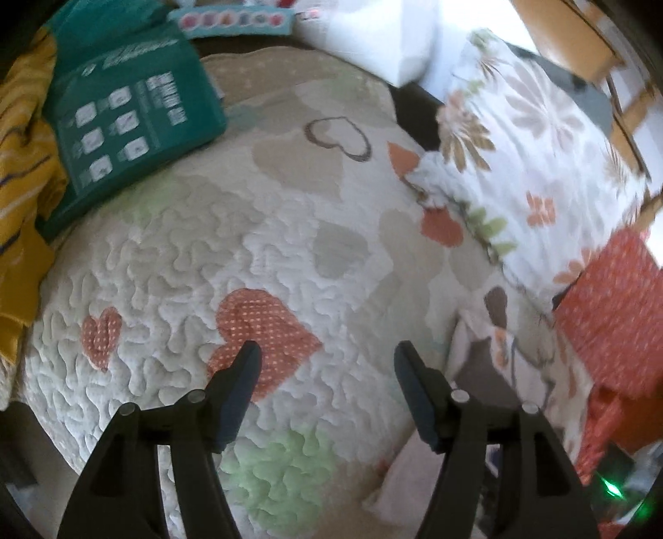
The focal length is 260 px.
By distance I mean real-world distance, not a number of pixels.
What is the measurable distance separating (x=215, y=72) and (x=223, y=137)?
111mm

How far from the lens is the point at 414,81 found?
433 millimetres

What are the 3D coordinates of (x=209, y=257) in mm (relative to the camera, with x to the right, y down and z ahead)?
(-98, -16, 193)

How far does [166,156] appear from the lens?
19.2 centimetres

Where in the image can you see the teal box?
(125, 120)

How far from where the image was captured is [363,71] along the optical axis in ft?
1.319

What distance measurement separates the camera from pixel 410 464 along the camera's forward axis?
17.9 centimetres

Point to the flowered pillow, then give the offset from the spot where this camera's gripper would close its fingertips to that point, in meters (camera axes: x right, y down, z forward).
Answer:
[530,157], offset (0.342, -0.238, 0.163)

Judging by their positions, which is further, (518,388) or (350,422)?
(518,388)

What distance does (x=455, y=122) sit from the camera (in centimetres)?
34.7

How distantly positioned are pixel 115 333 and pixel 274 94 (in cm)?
37.5

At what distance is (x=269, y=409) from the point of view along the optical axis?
16.5cm

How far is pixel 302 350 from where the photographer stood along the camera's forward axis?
0.197m

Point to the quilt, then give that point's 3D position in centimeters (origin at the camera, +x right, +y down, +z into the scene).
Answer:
(264, 248), at (-5.7, -2.5, 22.0)

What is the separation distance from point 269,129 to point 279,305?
231mm

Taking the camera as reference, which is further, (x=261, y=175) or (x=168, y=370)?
(x=261, y=175)

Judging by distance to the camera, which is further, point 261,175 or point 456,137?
point 456,137

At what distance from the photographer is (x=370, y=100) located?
45.2 centimetres

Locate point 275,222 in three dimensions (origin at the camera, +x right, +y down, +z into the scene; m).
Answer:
(-0.051, -0.052, 0.235)

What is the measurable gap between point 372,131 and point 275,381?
1.350 ft
